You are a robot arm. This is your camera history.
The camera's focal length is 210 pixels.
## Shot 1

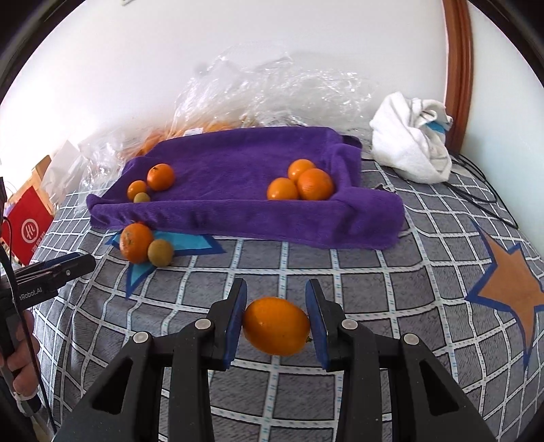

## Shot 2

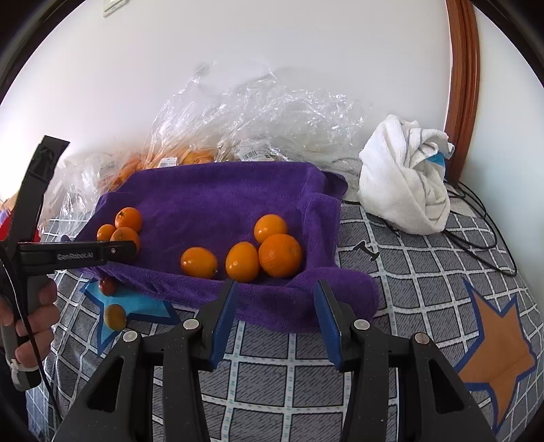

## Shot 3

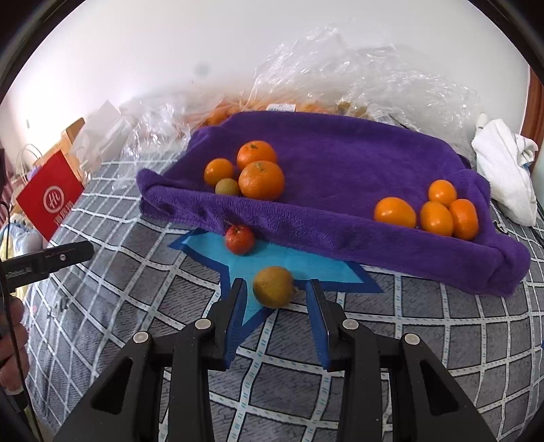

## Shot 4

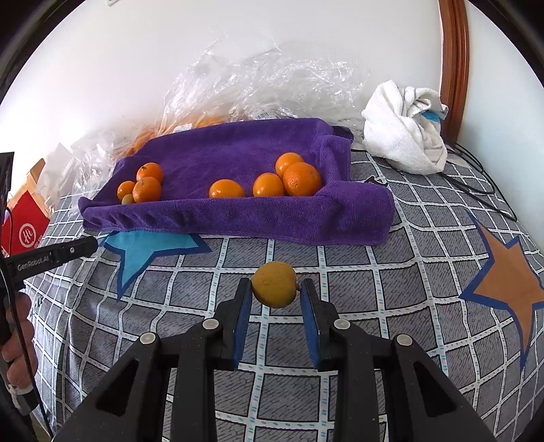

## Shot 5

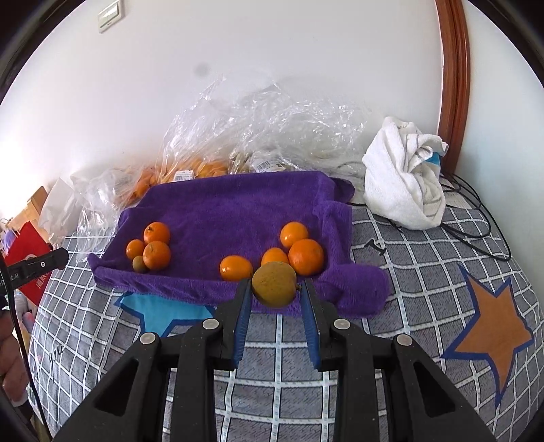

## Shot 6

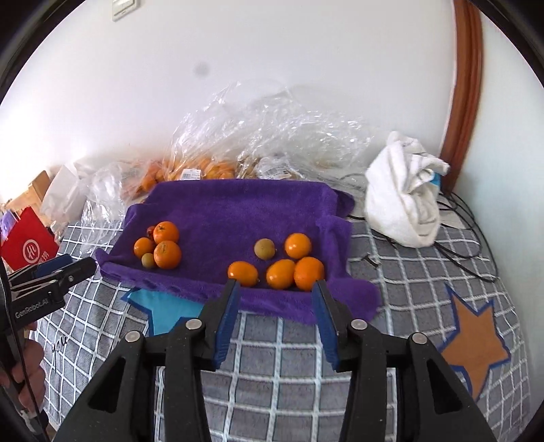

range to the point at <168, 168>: 42.3 cm
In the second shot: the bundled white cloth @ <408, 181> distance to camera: 19.6 cm
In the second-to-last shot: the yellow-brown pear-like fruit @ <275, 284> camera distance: 11.0 cm
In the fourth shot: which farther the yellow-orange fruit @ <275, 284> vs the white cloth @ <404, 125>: The white cloth
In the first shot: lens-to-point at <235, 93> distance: 37.6 cm
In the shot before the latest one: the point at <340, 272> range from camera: 18.4 cm
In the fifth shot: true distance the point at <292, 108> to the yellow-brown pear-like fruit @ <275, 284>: 34.6 cm
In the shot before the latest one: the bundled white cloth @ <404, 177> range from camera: 23.4 cm
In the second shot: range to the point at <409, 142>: 21.7 cm
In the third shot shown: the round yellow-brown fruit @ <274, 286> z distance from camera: 12.3 cm
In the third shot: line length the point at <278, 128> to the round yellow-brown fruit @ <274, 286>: 24.5 cm
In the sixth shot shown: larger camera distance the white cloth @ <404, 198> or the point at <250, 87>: The point at <250, 87>
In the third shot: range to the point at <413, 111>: 26.7 cm
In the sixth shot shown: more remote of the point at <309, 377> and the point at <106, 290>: The point at <106, 290>
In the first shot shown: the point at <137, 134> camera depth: 37.2 cm
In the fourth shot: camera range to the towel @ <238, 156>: 29.4 cm
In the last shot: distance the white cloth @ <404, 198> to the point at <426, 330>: 18.3 cm
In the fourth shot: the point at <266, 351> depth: 12.4 cm
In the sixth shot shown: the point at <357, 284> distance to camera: 20.4 cm
